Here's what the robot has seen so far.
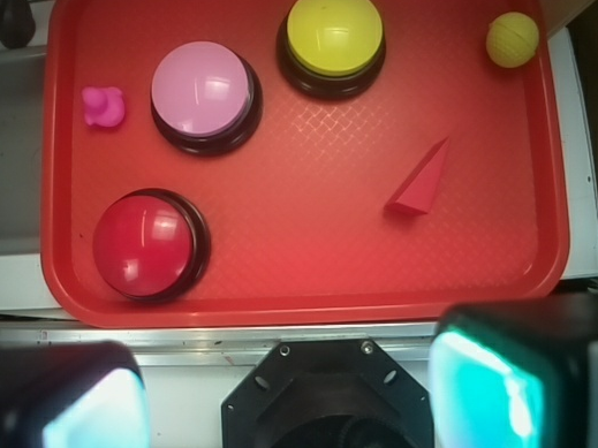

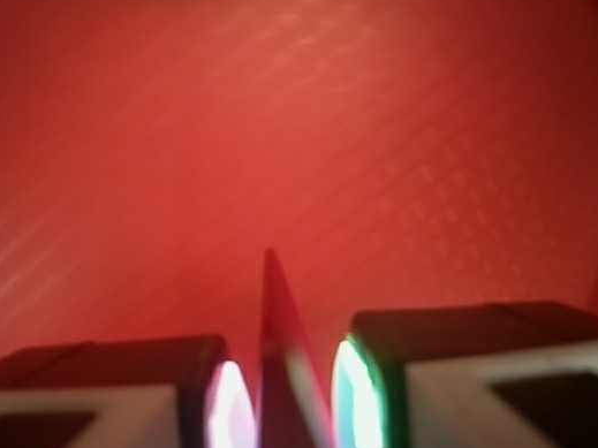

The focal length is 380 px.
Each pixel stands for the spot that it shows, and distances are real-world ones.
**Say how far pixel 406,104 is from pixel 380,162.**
About 2.0 cm.

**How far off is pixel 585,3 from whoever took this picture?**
About 11.4 cm.

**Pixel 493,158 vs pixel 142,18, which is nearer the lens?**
Pixel 142,18.

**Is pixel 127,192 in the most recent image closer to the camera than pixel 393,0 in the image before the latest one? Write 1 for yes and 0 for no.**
1

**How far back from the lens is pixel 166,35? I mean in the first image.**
About 29.8 cm.

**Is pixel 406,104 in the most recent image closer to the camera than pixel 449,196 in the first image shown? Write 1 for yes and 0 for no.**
1

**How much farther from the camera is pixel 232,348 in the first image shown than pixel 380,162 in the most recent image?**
15.9 cm.

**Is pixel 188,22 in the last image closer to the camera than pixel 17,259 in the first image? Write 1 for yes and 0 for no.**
1

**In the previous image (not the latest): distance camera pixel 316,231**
About 29.2 cm.

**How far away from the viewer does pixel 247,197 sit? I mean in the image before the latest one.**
About 29.1 cm.

